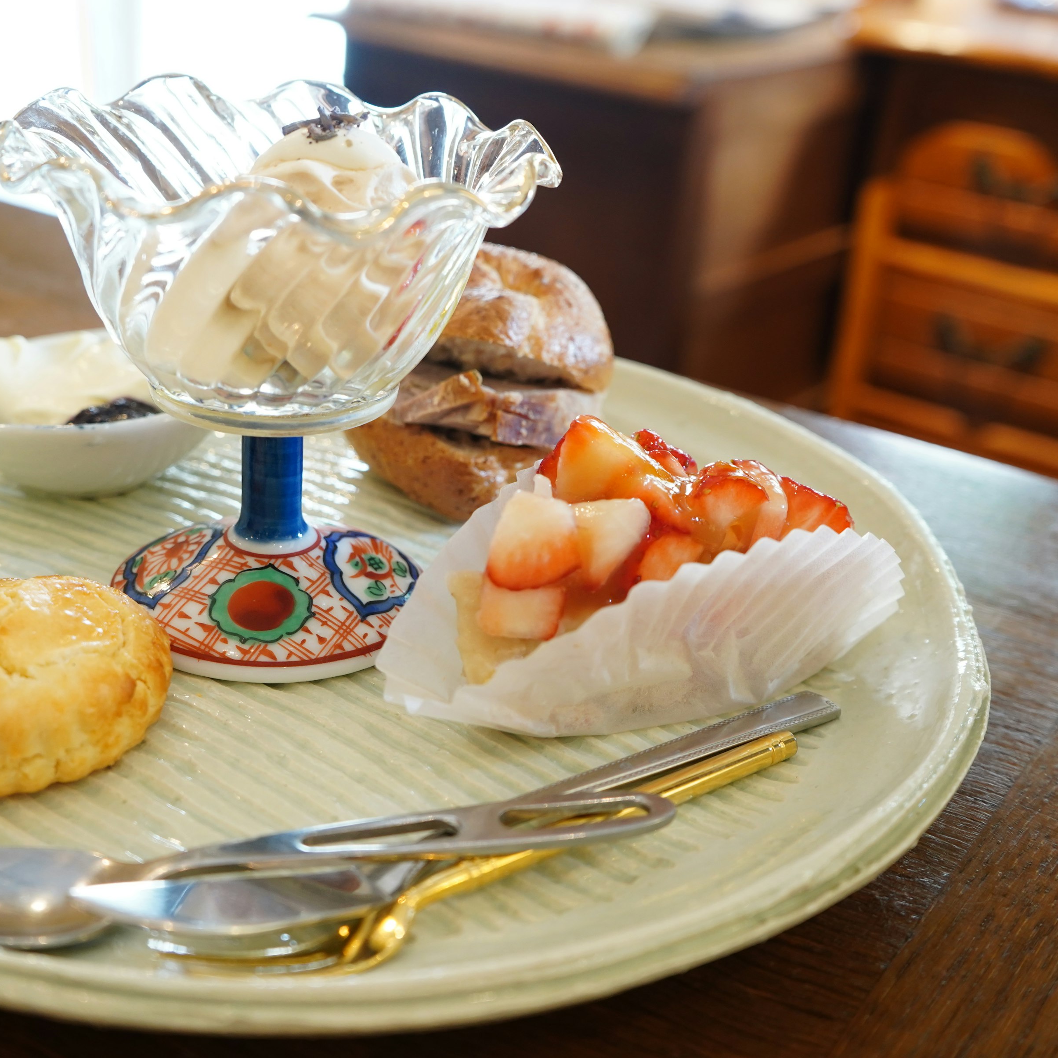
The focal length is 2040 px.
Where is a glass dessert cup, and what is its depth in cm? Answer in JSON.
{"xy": [267, 329], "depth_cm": 39.5}
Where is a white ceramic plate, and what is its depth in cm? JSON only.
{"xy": [265, 755], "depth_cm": 38.4}
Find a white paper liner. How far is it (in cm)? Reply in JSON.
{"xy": [649, 637], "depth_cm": 39.1}
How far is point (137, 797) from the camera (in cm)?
37.0
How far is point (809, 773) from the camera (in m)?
0.381
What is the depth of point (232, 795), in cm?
37.3
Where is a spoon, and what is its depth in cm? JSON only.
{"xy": [236, 901], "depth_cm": 32.9}
